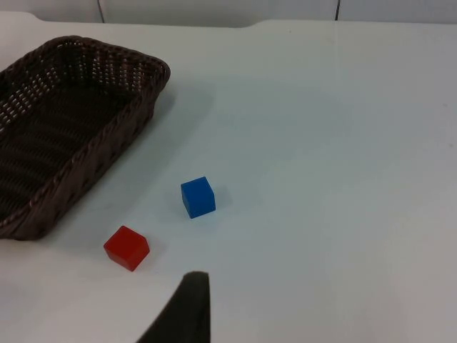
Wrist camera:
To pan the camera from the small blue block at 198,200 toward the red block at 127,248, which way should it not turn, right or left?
right
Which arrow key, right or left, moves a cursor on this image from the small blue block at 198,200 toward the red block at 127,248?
left
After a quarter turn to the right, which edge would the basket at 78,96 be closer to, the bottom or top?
top
